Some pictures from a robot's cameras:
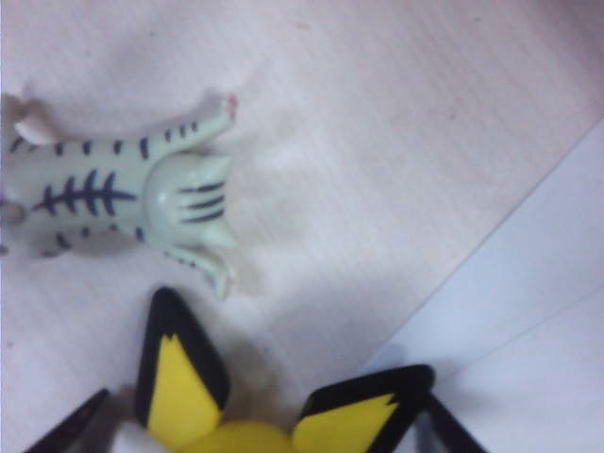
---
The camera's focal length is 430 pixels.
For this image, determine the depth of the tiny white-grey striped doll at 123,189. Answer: 3.3 in
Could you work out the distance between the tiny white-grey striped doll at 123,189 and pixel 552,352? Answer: 4.1 in
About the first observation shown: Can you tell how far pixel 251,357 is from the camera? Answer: 4.1 in
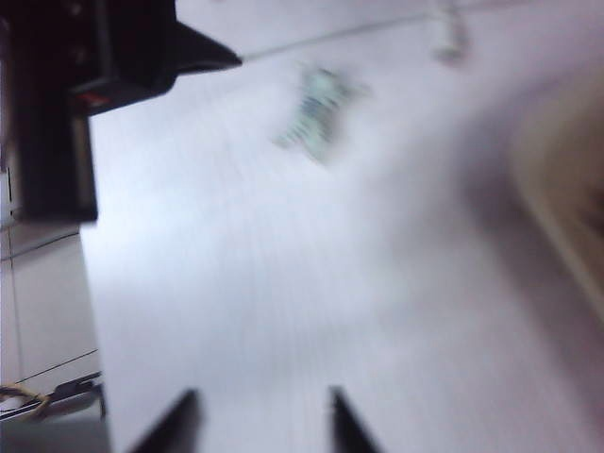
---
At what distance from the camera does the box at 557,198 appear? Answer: 8.5 in
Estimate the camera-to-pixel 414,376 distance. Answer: 8.1 in
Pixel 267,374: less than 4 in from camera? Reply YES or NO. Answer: NO
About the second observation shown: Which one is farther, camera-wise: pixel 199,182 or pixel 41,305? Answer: pixel 41,305
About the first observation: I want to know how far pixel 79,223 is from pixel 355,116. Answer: 2.5 in
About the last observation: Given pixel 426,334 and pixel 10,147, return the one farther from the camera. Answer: pixel 426,334
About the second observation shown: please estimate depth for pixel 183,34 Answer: 5.6 in
